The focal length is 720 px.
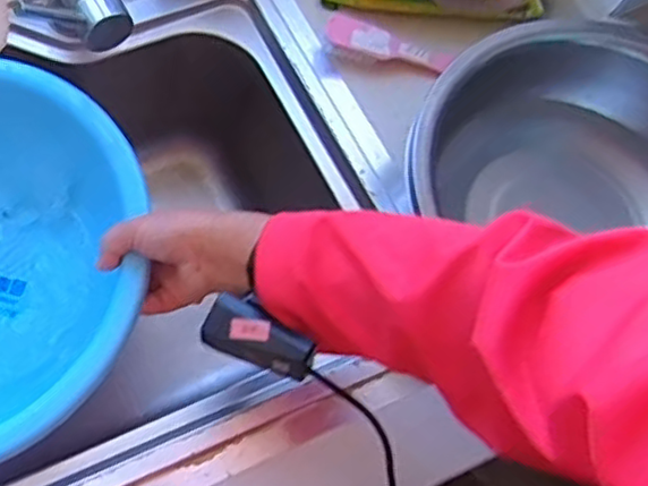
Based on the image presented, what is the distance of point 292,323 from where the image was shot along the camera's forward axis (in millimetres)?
453

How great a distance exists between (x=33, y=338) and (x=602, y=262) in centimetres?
42.8

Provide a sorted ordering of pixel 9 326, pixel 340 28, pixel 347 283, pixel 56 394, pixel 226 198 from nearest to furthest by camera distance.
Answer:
1. pixel 347 283
2. pixel 56 394
3. pixel 9 326
4. pixel 340 28
5. pixel 226 198

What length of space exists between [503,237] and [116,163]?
0.976 ft

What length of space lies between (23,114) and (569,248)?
17.61 inches

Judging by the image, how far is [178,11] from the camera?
2.175ft

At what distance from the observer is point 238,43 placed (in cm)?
66.0

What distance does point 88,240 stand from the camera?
24.24 inches

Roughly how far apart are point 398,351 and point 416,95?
29.9 centimetres

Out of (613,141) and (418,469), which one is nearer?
(418,469)

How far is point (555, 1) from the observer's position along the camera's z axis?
705mm

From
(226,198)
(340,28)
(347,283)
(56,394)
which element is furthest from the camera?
(226,198)

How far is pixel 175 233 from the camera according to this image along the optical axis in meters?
0.477

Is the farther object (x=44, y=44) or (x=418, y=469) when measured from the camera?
(x=44, y=44)

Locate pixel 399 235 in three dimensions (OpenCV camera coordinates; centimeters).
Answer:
(3.9, -0.5, 43.3)

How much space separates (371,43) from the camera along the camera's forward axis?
2.154 feet

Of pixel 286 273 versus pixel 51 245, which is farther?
pixel 51 245

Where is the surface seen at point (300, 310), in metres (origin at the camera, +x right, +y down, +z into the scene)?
(-0.016, 0.041, 0.445)

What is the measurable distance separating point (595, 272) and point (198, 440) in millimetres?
294

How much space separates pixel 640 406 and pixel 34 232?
50.4 cm

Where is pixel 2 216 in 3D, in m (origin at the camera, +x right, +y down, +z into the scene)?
(-0.295, -0.024, 0.618)

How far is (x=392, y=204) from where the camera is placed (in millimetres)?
619

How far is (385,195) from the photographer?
24.41 inches
